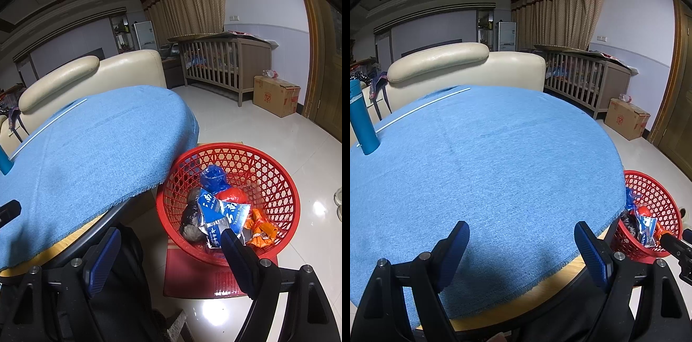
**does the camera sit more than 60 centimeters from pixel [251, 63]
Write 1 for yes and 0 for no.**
1

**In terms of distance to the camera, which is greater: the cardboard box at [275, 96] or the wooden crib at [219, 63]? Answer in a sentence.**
Of the cardboard box at [275, 96] and the wooden crib at [219, 63], the one with the larger depth is the wooden crib.

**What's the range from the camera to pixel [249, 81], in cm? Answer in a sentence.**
The distance between the lens and pixel [249, 81] is 152.4 centimeters.

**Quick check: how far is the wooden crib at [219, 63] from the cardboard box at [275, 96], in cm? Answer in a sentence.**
Measured in 3D, the distance from the wooden crib at [219, 63] to the cardboard box at [275, 96] is 77.3 centimeters.

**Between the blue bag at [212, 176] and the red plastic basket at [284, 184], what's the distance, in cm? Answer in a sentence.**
Measured point to point, the blue bag at [212, 176] and the red plastic basket at [284, 184] are 14.7 centimeters apart.

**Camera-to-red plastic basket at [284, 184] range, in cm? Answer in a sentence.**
The camera's distance to the red plastic basket at [284, 184] comes out to 25.3 centimeters.

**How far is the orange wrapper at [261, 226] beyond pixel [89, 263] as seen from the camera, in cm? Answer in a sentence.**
The depth of the orange wrapper at [261, 226] minus the depth of pixel [89, 263] comes out to 15.3 centimeters.

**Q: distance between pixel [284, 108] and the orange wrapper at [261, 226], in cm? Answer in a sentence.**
From pixel [284, 108] to the orange wrapper at [261, 226] it is 181.4 centimeters.

